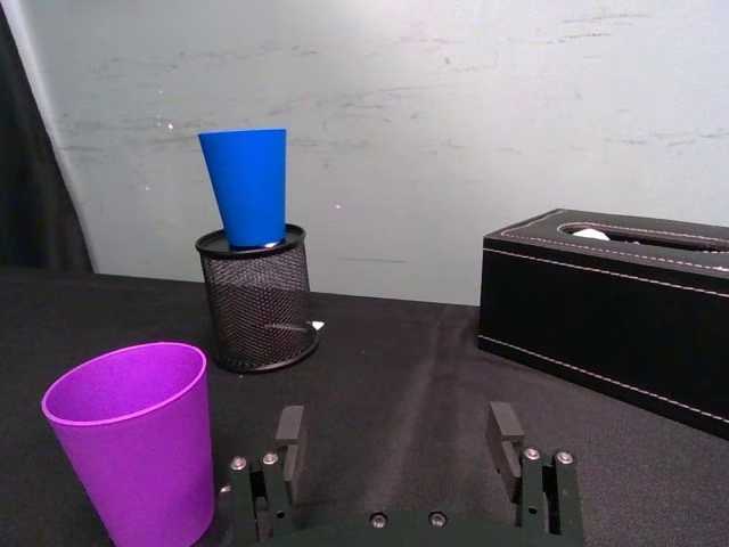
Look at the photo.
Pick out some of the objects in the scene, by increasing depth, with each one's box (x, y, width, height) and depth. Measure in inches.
1. purple cup: [41, 342, 173, 205], 6.3 in
2. black leather tissue box: [478, 210, 251, 229], 10.8 in
3. blue cup: [198, 129, 88, 118], 12.2 in
4. black mesh pen holder: [196, 224, 122, 149], 13.0 in

